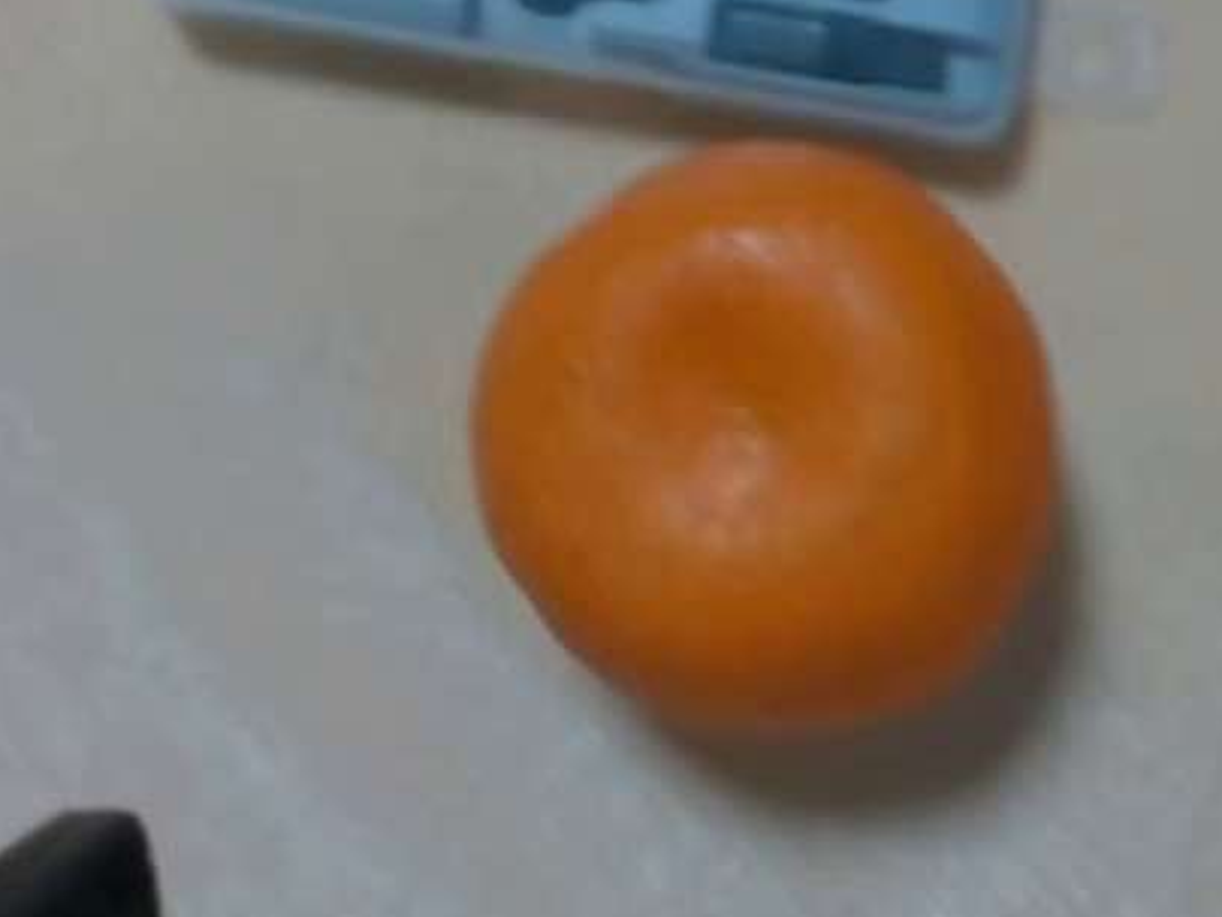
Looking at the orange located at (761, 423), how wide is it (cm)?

The estimated width of the orange located at (761, 423) is 6.9 cm.

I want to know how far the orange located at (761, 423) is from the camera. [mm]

The distance from the camera to the orange located at (761, 423) is 212 mm.

